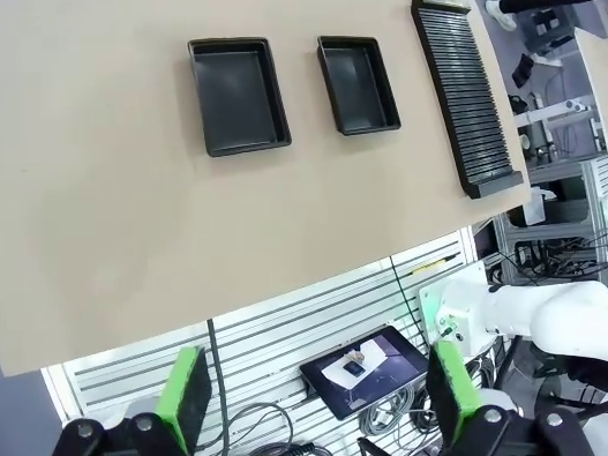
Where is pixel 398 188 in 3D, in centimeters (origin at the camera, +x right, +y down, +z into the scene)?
(18.1, -7.5, 78.0)

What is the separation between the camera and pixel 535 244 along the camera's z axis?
196.1 cm

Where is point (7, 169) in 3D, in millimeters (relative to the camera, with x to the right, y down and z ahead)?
(-419, -81, 477)

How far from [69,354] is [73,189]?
0.233 metres

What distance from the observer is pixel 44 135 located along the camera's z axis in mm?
504

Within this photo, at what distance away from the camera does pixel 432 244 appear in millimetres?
987

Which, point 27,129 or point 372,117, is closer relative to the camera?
point 27,129

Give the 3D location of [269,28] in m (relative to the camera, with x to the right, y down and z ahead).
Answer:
(-0.063, -0.351, 0.675)

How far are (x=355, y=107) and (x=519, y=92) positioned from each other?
7.714ft

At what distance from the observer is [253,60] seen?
655 millimetres

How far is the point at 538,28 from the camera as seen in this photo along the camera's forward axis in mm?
2601

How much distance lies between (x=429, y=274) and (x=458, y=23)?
24.46 inches

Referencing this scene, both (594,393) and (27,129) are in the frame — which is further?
(594,393)

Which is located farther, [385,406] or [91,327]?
[385,406]

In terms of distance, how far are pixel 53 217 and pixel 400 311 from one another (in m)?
0.744

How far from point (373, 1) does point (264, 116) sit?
1.273ft

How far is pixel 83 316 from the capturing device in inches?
20.47

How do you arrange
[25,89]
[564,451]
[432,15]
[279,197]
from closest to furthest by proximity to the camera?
[564,451] → [25,89] → [279,197] → [432,15]

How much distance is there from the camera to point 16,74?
0.482m

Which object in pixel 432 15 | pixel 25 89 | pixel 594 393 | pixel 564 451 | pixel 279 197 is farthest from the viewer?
pixel 594 393

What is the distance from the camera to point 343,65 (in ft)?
2.424

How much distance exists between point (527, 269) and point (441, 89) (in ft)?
5.263

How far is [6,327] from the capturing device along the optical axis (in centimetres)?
46.5
